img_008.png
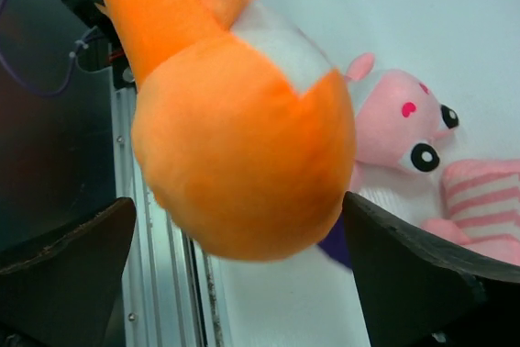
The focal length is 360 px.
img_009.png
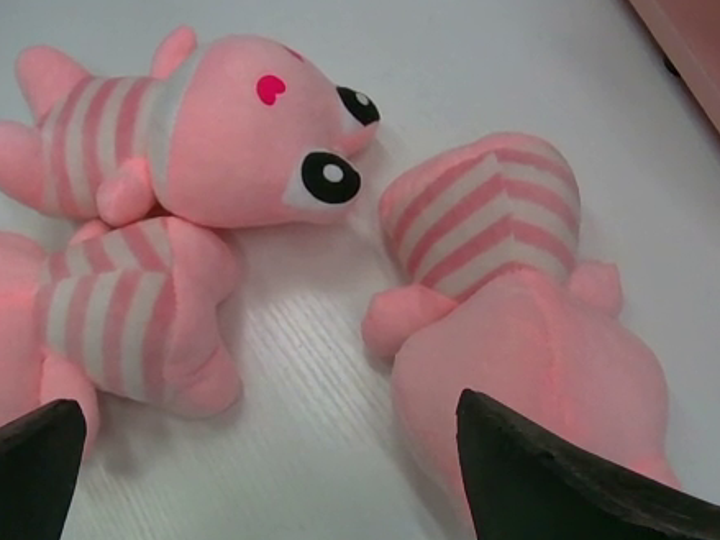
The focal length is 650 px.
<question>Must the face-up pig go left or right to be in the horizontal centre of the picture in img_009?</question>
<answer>Right</answer>
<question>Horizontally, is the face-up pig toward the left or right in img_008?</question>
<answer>Right</answer>
